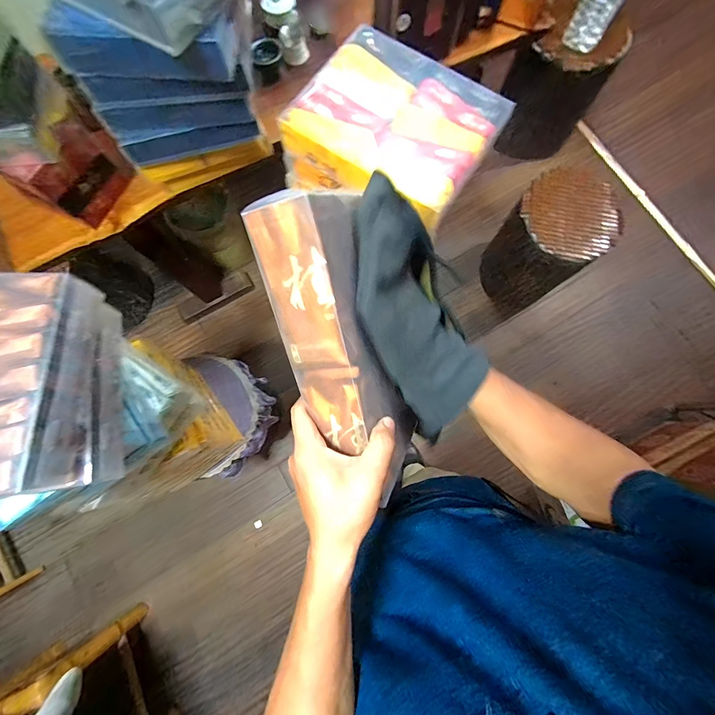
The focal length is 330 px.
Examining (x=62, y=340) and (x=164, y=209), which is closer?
(x=62, y=340)

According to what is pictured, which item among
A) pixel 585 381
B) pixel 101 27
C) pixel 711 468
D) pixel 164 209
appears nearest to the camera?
pixel 101 27

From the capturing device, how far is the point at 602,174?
5.746 feet

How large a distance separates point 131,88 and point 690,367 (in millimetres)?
2138

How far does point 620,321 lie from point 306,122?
1.688m

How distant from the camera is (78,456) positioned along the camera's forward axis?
366 millimetres

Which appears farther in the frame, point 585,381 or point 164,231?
point 585,381

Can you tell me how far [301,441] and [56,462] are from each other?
0.276 m

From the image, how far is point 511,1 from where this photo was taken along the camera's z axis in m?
0.899

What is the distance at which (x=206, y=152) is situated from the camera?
0.722 metres

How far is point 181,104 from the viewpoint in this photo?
0.614 m

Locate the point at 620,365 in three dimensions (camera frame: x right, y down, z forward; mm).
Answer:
(1269, 37, 1569)

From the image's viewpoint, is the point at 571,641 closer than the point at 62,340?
Yes

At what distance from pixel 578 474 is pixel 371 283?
0.287m

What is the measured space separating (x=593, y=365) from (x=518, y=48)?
1.410 metres

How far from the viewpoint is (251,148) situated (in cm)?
76.4

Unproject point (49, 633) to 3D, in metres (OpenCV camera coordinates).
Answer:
(-1.302, 1.168, 1.376)

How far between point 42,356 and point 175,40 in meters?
0.452

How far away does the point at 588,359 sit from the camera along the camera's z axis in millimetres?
1625

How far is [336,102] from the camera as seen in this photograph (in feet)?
1.570

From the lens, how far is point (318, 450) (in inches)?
10.72

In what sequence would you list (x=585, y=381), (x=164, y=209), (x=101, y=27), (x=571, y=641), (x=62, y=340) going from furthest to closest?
1. (x=585, y=381)
2. (x=164, y=209)
3. (x=101, y=27)
4. (x=62, y=340)
5. (x=571, y=641)

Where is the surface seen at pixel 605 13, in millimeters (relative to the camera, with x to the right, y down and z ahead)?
(872, -1210, 1142)
